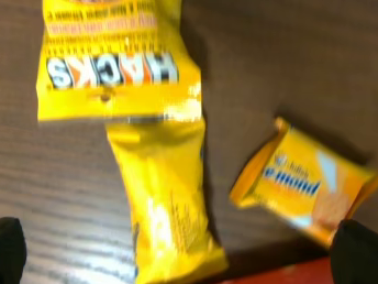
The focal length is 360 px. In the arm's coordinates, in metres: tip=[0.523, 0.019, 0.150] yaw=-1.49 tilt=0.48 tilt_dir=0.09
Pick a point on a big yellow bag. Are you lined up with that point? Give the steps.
Big yellow bag: at (114, 11)
Spot straight below the gripper: (174, 170)
Offset right in the image ≈ -0.039 m
Offset up in the image ≈ 0.096 m
Image right, in the arm's axes = (cos(yaw), sin(yaw)) = (cos(-1.49), sin(-1.49)) = (0.081, -0.997)
Image up, in the arm's axes = (-sin(yaw), cos(yaw)) = (0.997, 0.081)
Move = offset right × image right + offset up × image up = -0.039 × (0.081, -0.997) + 0.096 × (0.997, 0.081) = (0.093, 0.047) m
Goal = tip + move = (0.523, 0.019) + (0.093, 0.047) = (0.616, 0.066) m
Distance to move = √(0.093² + 0.047²) = 0.104 m
Lined up (within 0.02 m)? 0.104 ≥ 0.02, so no
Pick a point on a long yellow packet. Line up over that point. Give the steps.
Long yellow packet: at (167, 200)
Spot straight below the gripper: (174, 170)
Offset right in the image ≈ -0.004 m
Offset up in the image ≈ -0.018 m
Image right, in the arm's axes = (cos(yaw), sin(yaw)) = (cos(-1.49), sin(-1.49)) = (0.081, -0.997)
Image up, in the arm's axes = (-sin(yaw), cos(yaw)) = (0.997, 0.081)
Move = offset right × image right + offset up × image up = -0.004 × (0.081, -0.997) + (-0.018) × (0.997, 0.081) = (-0.018, 0.003) m
Goal = tip + move = (0.523, 0.019) + (-0.018, 0.003) = (0.505, 0.022) m
Distance to move = √((-0.018)² + 0.003²) = 0.018 m
Lined up already (within 0.02 m)? 0.018 < 0.02, so yes
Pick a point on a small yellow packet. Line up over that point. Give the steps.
Small yellow packet: at (304, 182)
Spot straight below the gripper: (174, 170)
Offset right in the image ≈ 0.082 m
Offset up in the image ≈ -0.008 m
Image right, in the arm's axes = (cos(yaw), sin(yaw)) = (cos(-1.49), sin(-1.49)) = (0.081, -0.997)
Image up, in the arm's axes = (-sin(yaw), cos(yaw)) = (0.997, 0.081)
Move = offset right × image right + offset up × image up = 0.082 × (0.081, -0.997) + (-0.008) × (0.997, 0.081) = (-0.001, -0.082) m
Goal = tip + move = (0.523, 0.019) + (-0.001, -0.082) = (0.522, -0.063) m
Distance to move = √((-0.001)² + (-0.082)²) = 0.082 m
Lined up already (within 0.02 m)? 0.082 ≥ 0.02, so no
